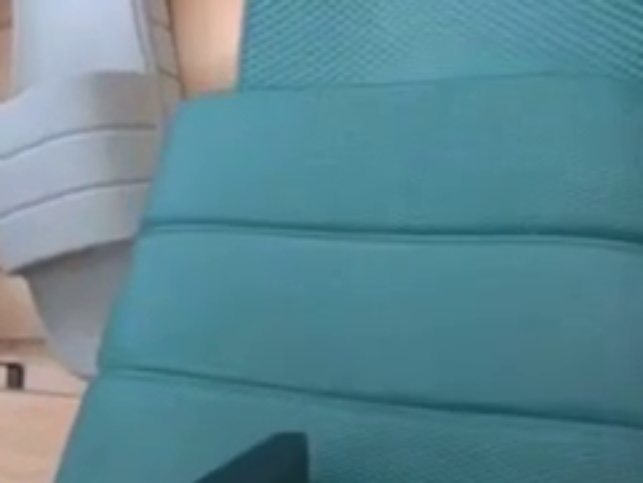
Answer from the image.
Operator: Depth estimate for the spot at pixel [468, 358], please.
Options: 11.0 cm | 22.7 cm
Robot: 11.0 cm
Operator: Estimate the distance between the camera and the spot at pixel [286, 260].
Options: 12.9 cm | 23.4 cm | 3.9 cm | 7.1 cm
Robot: 12.9 cm
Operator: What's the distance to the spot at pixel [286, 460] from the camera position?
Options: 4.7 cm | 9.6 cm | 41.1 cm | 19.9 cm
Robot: 9.6 cm
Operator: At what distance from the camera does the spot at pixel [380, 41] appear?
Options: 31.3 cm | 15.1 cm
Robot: 15.1 cm
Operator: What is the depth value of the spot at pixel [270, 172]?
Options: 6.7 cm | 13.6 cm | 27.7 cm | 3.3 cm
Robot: 13.6 cm
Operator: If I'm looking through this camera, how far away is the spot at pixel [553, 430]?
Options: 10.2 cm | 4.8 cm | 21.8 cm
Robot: 10.2 cm
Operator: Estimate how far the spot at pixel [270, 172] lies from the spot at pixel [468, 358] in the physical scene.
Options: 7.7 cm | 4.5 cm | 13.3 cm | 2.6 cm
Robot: 4.5 cm
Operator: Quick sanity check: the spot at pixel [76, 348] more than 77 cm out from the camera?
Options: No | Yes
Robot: No
